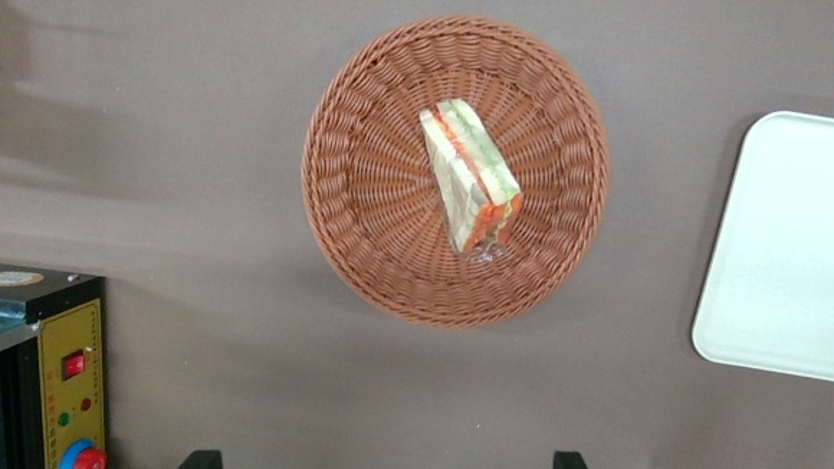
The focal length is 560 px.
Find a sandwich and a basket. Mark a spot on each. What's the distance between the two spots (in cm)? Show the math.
Sandwich: pixel (470, 177), depth ≈ 47.2 cm
Basket: pixel (358, 238), depth ≈ 58.6 cm
Gap across the image ≈ 11.8 cm
Depth gap = 58.6 − 47.2 = 11.4 cm
Distance = √(gap across the image² + depth gap²) = √(11.8² + 11.4²) = 16.4 cm
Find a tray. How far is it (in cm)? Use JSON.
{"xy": [804, 252], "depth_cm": 57.8}
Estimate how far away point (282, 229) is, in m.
0.608
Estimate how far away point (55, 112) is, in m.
0.595
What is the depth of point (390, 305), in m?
0.563
